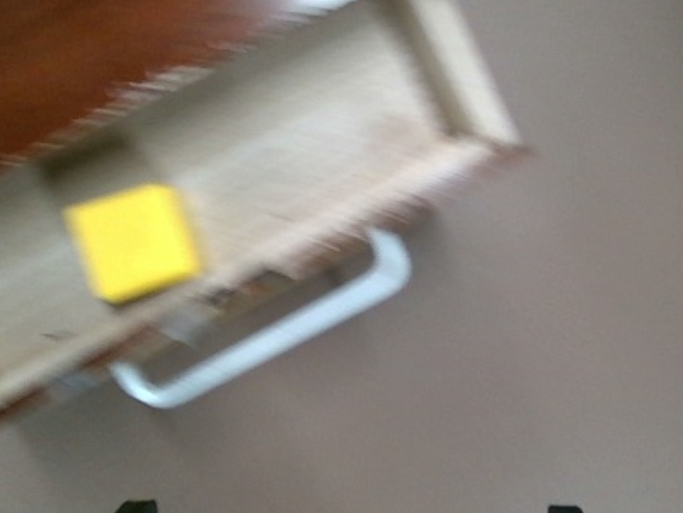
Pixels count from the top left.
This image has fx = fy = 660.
Input: I want the one farther from the camera, the block at column 132, row 241 or point column 627, row 496.
Output: point column 627, row 496
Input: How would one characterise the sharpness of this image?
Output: Noticeably blurred by motion.
Input: Where along the depth axis is the handle at column 280, row 334, counting from the camera in cm? No need to be exact. Number only.
Output: 37
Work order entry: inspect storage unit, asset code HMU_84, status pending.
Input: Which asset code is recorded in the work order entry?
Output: The recorded asset code is HMU_84.
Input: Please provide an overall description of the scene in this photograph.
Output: An open wooden drawer, seen from above at an angle, extends from beneath a reddish-brown wooden surface and holds a yellow block. A pale handle is attached to the front of the drawer. A plain brownish-grey surface fills the rest of the view, with two small dark tips at the bottom edge.
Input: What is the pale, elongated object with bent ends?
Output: It is a handle.
